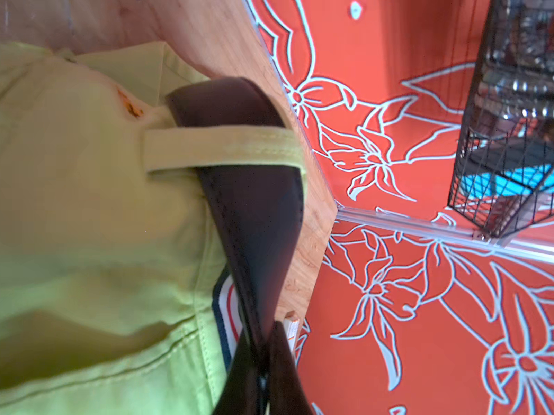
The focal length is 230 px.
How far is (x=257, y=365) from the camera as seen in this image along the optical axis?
0.236 ft

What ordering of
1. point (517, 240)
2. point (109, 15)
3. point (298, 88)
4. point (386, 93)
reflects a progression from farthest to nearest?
1. point (517, 240)
2. point (298, 88)
3. point (386, 93)
4. point (109, 15)

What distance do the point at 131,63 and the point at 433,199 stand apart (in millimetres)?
664

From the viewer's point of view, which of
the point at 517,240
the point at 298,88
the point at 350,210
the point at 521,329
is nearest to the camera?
the point at 298,88

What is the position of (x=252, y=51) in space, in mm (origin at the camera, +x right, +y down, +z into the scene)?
(-38, -222, 346)

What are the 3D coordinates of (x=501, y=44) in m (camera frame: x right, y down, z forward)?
(0.157, -0.108, 0.174)

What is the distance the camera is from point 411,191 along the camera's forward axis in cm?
60.7

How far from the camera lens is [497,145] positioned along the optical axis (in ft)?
0.745

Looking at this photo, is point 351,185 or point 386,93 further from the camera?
point 351,185

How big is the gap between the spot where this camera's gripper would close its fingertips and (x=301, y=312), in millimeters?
596

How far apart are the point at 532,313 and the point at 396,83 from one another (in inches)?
22.65

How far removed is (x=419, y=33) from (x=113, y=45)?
355 millimetres

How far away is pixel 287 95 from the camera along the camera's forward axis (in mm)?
464

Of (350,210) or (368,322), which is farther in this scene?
(350,210)

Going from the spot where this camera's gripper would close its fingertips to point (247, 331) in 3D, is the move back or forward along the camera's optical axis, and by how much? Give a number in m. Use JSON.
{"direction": "back", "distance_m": 0.018}

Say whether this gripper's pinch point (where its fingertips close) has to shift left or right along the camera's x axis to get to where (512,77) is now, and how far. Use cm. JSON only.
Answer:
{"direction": "right", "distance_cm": 17.5}

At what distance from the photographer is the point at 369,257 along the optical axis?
74.9cm

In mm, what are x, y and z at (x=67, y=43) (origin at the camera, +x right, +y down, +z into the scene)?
(-166, -122, 168)

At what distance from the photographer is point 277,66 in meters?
0.417

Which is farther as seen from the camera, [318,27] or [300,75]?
[300,75]

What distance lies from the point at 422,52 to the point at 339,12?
124mm

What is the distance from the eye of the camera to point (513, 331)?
0.561 metres

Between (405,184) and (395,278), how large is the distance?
0.264 meters

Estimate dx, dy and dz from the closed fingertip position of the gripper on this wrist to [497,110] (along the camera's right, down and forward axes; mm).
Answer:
(184, -122, 105)

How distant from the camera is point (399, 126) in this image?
17.66 inches

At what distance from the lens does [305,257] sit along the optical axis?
0.616 m

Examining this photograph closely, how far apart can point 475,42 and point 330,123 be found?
0.788 feet
